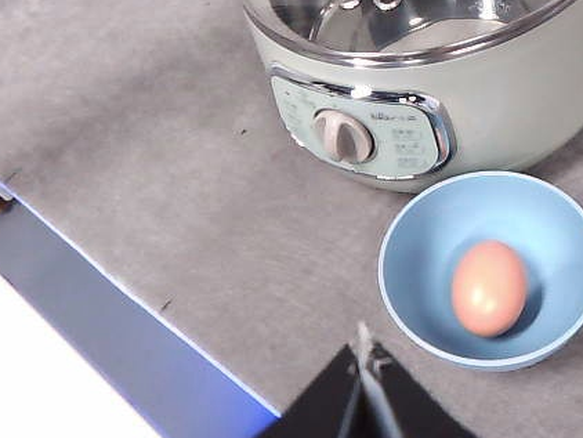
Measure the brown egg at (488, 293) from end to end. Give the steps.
Real size ≈ 5.6 cm
Edge pixels: (478, 334), (501, 242)
Size in the image = √((501 - 478)² + (334 - 242)²) = 95 px
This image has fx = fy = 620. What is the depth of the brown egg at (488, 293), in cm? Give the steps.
Distance = focal length · real size / size in the image = 620 · 5.6 / 95 = 36.5 cm
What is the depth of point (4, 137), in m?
0.573
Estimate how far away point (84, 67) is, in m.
0.602
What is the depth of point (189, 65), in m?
0.569
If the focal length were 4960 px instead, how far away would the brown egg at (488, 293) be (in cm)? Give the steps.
Distance = focal length · real size / size in the image = 4960 · 5.6 / 95 = 292.4 cm
